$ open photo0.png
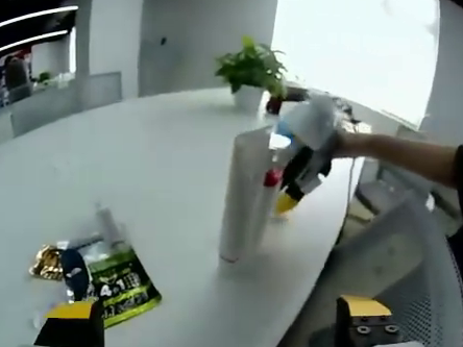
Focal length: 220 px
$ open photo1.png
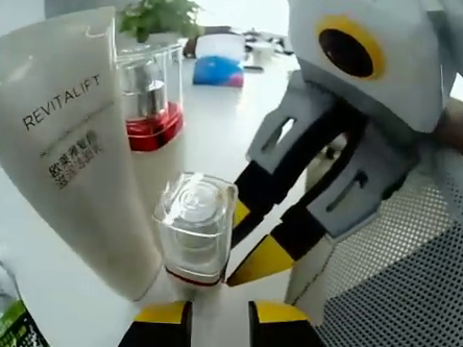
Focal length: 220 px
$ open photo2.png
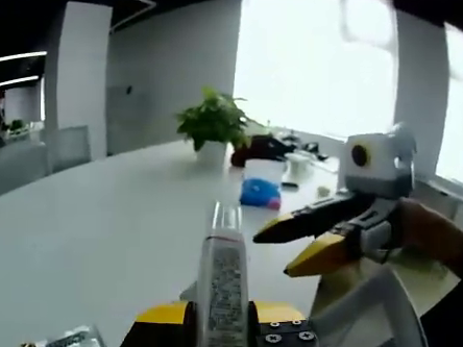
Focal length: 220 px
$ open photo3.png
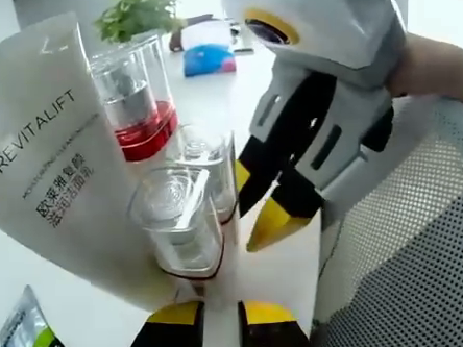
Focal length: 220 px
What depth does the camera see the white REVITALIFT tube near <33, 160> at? 3.9 cm, roughly.
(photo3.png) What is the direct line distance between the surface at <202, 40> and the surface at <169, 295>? Roughly 56.4 cm.
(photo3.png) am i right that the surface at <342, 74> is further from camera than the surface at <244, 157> No
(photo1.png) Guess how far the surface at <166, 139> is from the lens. I'd estimate 10.5 cm.
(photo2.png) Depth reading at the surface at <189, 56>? About 235.7 cm.
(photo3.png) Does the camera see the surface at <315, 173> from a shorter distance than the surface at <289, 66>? Yes
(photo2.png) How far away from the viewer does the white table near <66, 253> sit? I'd estimate 36.6 cm.
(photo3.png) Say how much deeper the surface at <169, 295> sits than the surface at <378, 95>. Looks like 2.2 cm.
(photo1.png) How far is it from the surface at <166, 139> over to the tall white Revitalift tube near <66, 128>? 5.6 cm or so.
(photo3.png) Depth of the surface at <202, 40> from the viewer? Somewhere near 49.2 cm.
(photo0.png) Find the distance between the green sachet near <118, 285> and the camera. Around 21.9 cm.
